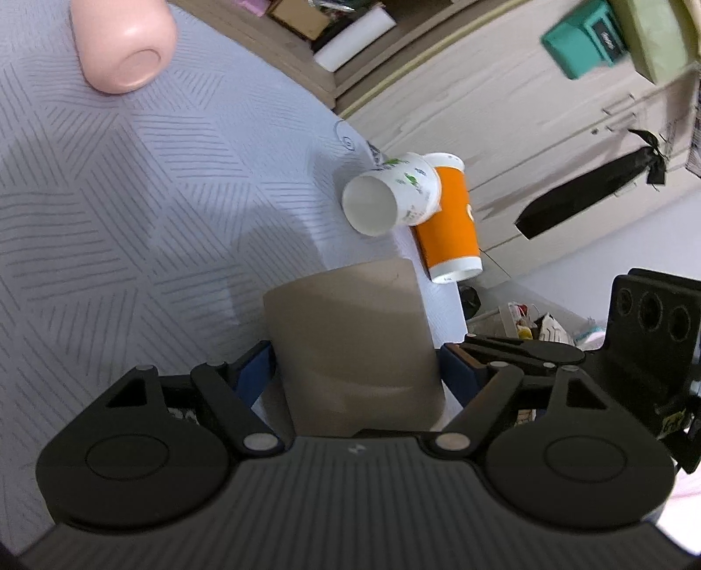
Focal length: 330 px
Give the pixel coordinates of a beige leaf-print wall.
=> Not found.
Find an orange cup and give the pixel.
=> (x=451, y=233)
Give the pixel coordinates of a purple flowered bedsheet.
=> No purple flowered bedsheet in this image.
